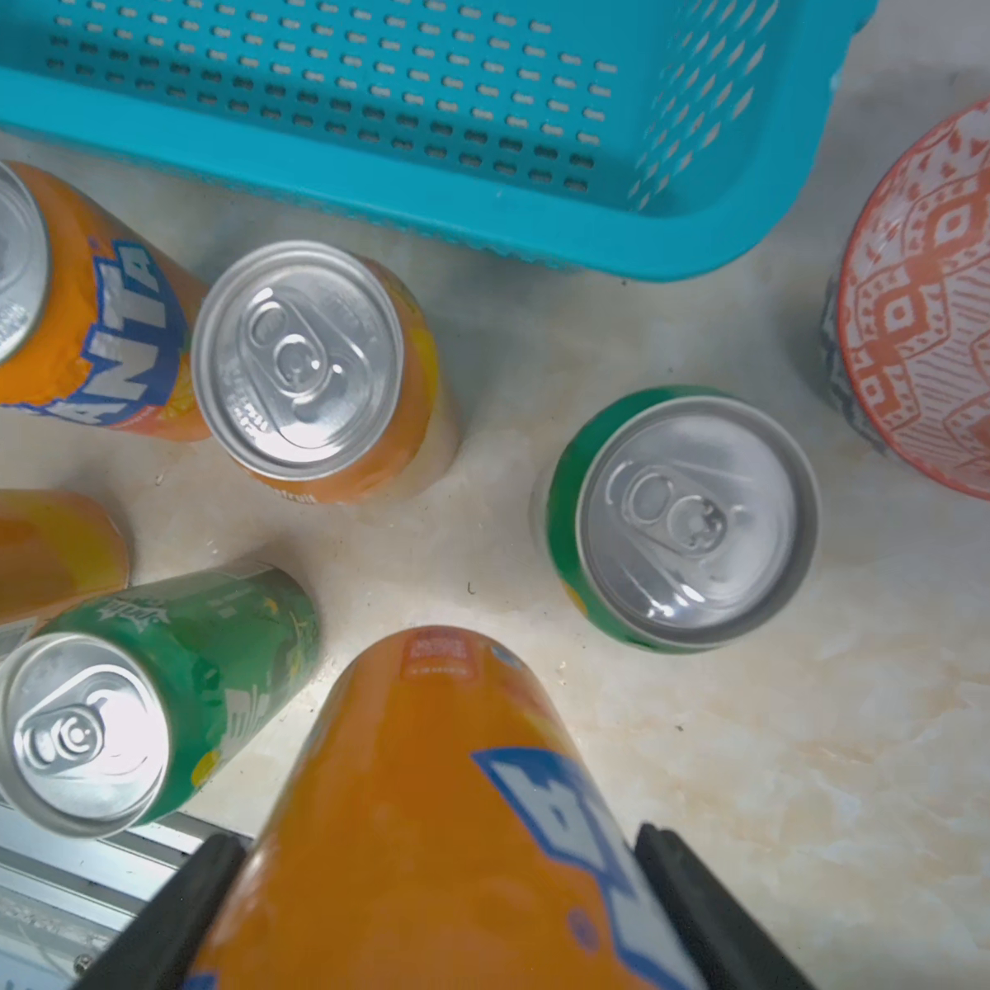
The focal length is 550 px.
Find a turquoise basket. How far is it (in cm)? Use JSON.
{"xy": [604, 135], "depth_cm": 22.6}
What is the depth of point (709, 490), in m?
0.128
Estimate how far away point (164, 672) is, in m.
0.153
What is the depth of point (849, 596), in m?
0.230
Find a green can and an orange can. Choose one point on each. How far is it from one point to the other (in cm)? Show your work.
Green can: pixel (148, 682), depth ≈ 14.9 cm
Orange can: pixel (21, 294), depth ≈ 14.3 cm
Difference in the image plane ≈ 10.0 cm
Depth difference = 14.9 - 14.3 = 0.6 cm
Total distance = √(difference in the image plane² + depth difference²) = √(10.0² + 0.6²) = 10.0 cm
